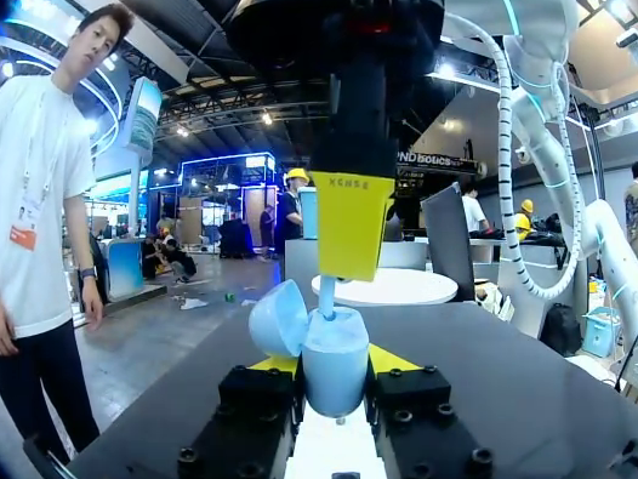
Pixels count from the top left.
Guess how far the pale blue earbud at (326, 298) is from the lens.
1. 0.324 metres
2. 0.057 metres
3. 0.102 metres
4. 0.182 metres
3
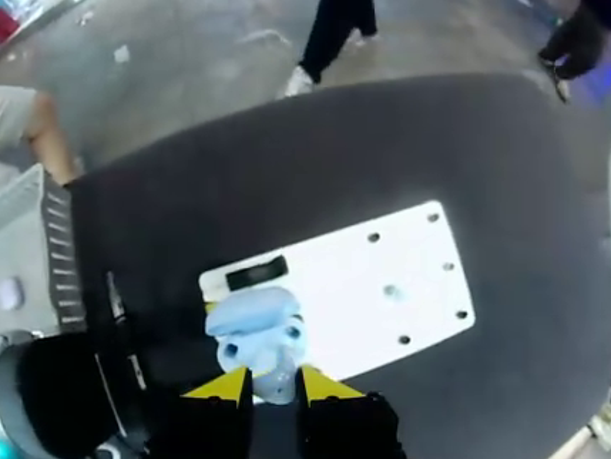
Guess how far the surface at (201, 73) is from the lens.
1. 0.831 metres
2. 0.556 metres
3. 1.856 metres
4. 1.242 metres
4
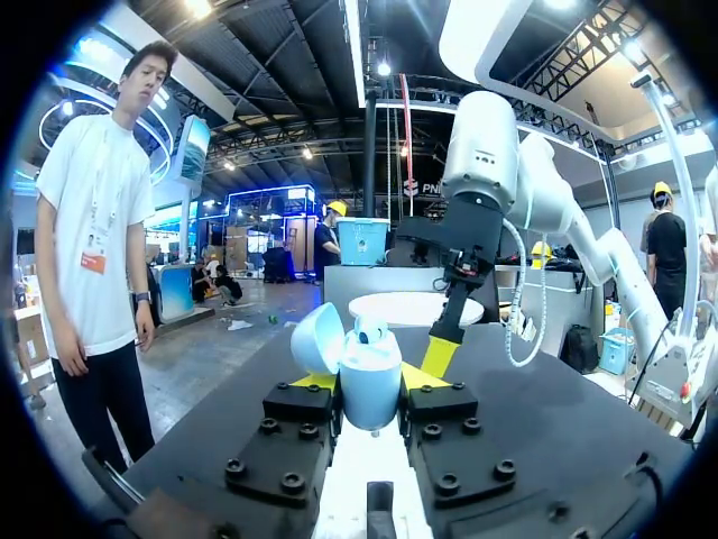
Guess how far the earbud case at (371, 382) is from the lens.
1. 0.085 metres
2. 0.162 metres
1
